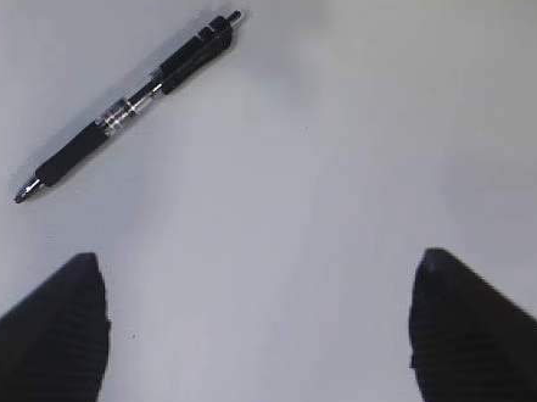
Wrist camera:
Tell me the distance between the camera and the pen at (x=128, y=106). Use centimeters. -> 30.3 cm
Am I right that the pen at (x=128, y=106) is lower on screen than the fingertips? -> no
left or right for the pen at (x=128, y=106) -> left
